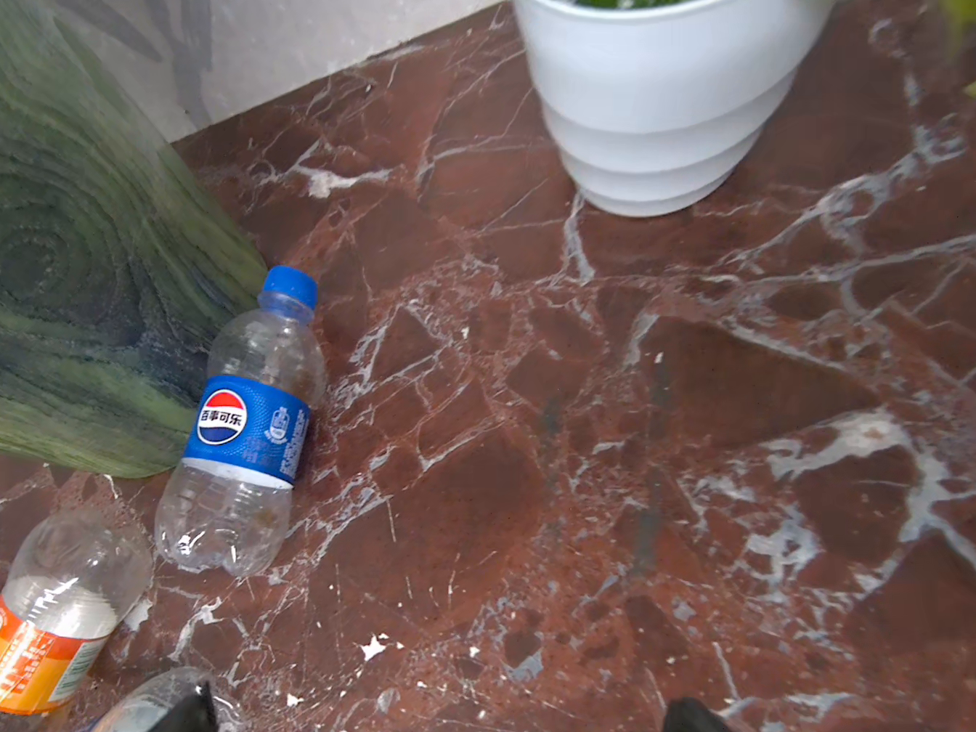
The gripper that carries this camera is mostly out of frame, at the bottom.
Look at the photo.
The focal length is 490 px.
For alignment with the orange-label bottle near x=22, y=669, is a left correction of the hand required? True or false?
true
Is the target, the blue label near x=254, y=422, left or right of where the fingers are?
left
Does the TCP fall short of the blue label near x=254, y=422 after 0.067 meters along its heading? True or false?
true
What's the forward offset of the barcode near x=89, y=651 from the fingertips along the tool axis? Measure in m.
0.133 meters
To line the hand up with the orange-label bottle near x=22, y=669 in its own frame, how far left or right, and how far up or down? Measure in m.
left: 0.205 meters / down: 0.122 meters
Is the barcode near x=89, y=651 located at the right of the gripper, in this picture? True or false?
false
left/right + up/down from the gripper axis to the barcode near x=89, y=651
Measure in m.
left: 0.186 meters / down: 0.132 meters
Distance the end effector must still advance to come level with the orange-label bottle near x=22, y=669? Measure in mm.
113 millimeters
